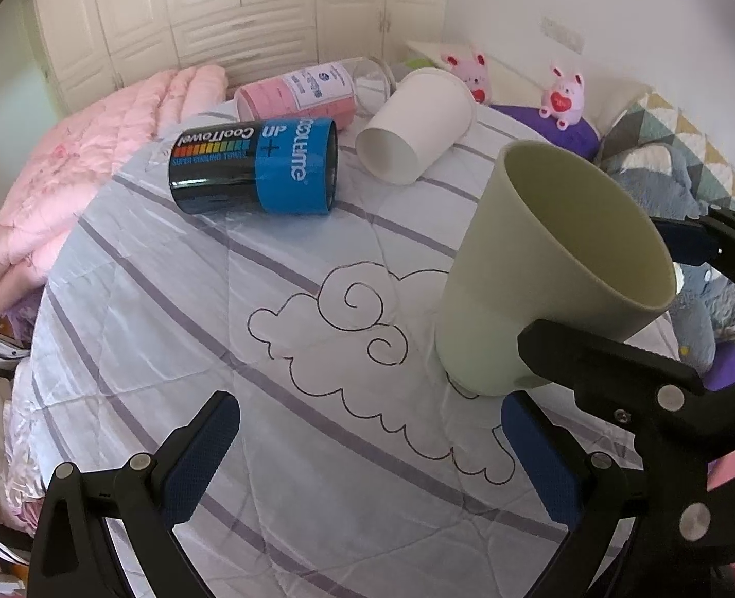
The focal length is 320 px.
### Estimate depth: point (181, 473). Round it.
0.07 m.

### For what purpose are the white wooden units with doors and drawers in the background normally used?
They are normally used for storing clothes and other household belongings.

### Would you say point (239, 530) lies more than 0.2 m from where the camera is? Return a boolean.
False

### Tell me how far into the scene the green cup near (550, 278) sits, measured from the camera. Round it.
0.07 m.

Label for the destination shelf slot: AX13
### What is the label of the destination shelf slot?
The label of the destination shelf slot is AX13.

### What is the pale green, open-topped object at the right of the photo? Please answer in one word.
Cup

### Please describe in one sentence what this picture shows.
The picture shows black gripper jaws around a pale green cup above a striped white quilted fabric, with a white cup, a blue and black cylinder and other items lying behind it.

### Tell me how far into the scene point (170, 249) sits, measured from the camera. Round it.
0.19 m.

